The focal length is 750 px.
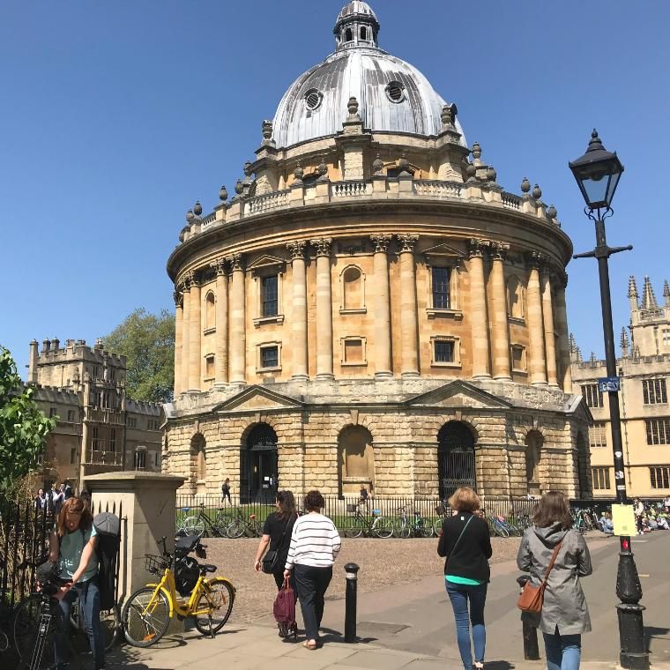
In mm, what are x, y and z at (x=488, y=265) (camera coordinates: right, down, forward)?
(8133, -3659, 39781)

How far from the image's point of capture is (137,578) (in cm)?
981

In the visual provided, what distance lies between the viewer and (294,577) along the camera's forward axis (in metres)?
9.67

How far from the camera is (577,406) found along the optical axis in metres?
41.1

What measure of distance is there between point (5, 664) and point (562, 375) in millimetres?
39854

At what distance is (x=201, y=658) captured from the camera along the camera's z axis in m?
8.81

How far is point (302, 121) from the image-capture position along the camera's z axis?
160 feet

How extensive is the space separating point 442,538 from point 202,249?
3689cm

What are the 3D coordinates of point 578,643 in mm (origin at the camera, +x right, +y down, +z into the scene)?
(2198, 2786, 6785)

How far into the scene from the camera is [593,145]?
11297 millimetres

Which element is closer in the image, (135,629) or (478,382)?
(135,629)

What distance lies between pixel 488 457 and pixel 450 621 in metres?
25.2

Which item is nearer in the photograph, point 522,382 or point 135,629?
point 135,629

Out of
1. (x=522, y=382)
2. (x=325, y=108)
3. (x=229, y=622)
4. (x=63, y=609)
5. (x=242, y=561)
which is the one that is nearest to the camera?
(x=63, y=609)

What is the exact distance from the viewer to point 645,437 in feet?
209

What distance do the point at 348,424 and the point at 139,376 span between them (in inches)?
1863

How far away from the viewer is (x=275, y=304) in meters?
40.4

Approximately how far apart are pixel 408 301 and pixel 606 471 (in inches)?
1509

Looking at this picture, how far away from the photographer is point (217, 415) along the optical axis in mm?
39625

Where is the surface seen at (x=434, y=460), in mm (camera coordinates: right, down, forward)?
(4712, 5968, 35750)

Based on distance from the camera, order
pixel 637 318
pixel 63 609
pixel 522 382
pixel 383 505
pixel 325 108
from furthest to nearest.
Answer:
pixel 637 318 → pixel 325 108 → pixel 522 382 → pixel 383 505 → pixel 63 609

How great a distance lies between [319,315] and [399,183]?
8005mm
